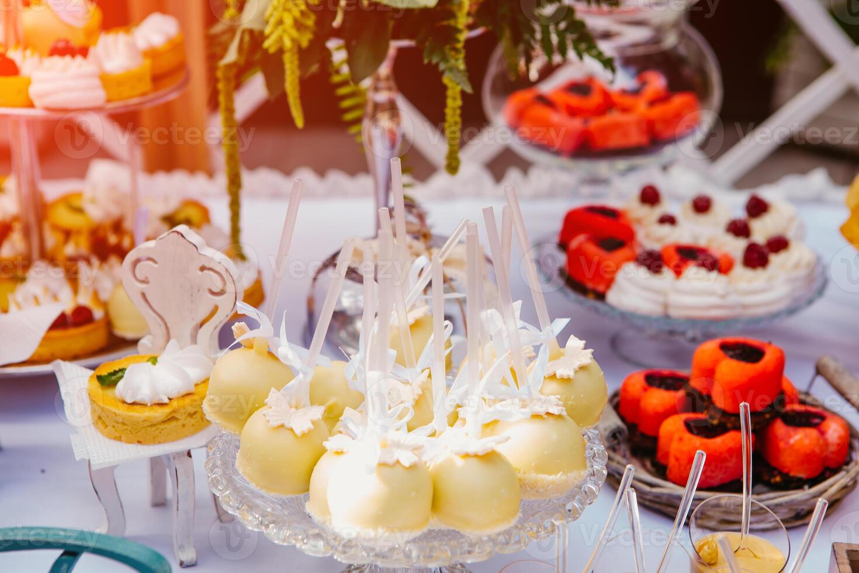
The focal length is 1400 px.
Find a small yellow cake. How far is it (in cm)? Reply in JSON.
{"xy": [142, 414], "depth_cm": 90.8}
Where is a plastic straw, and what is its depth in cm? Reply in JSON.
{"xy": [473, 322], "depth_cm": 82.3}
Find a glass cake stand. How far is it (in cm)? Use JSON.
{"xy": [665, 328], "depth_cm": 116.1}
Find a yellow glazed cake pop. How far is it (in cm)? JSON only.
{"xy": [474, 485], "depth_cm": 79.1}
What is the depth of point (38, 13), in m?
1.20
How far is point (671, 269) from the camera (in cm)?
118.7
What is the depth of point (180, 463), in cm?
91.6
